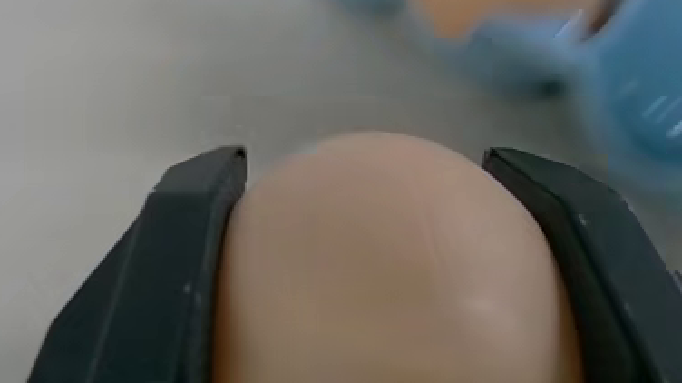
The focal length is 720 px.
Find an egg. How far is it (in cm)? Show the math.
Pixel: (399, 374)
Endpoints: (214, 347), (577, 347)
Span in the image = 577 - 214 = 363 px
Actual span ~ 3.4 cm
Depth = focal length * actual span / span in the image = 720 * 3.4 / 363 = 6.7 cm
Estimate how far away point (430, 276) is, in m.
0.066
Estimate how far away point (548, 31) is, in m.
0.122
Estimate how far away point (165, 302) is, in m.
0.064
